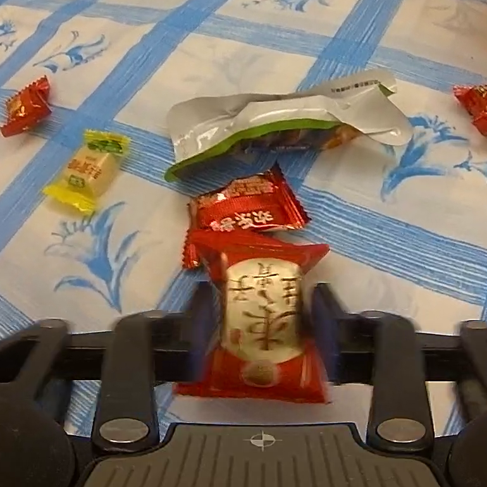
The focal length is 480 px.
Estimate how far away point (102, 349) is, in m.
0.083
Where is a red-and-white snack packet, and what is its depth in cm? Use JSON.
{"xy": [257, 327], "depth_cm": 12.9}
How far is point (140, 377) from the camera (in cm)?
7.0
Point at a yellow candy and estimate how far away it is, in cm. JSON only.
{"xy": [86, 170], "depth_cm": 22.3}
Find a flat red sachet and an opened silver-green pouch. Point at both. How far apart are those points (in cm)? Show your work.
Flat red sachet: pixel (247, 210), depth ≈ 19.2 cm
Opened silver-green pouch: pixel (281, 122), depth ≈ 20.7 cm
Offset across the image ≈ 4.0 cm
Depth offset = 20.7 - 19.2 = 1.5 cm
Distance = √(offset across the image² + depth offset²) = √(4.0² + 1.5²) = 4.3 cm
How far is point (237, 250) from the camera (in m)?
0.146
